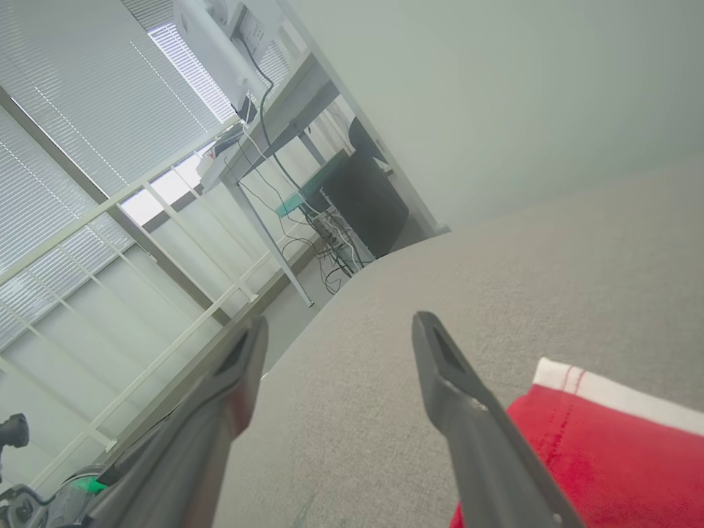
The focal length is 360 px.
How far back from the lens is the surface at (406, 229)?

6.7 ft.

camera to the surface at (228, 163) distance pls

4.6 ft.

Depth reading at the surface at (398, 347)?

1.2 ft.

The surface at (90, 195) — depth?

7.0 ft.

Along the viewing direction, how far away is the surface at (25, 336)?

6.4 ft.

Could you estimate how far the surface at (517, 132) is from the camera?

2.3 ft.

